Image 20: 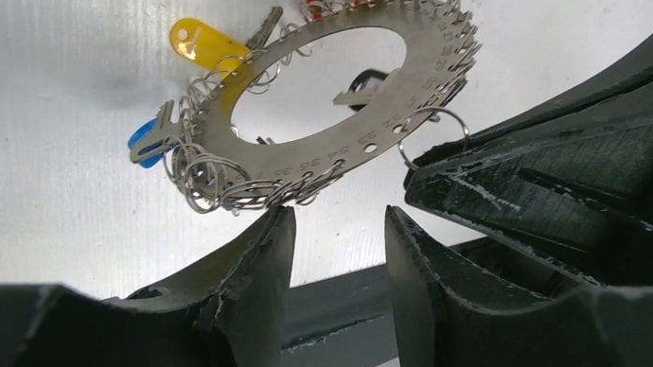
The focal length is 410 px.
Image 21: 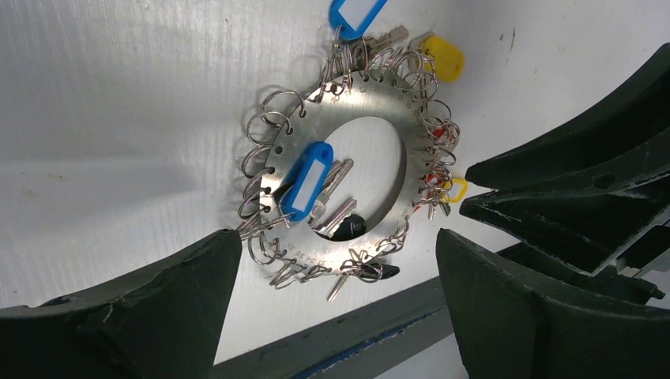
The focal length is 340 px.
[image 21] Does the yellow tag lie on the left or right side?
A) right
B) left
A
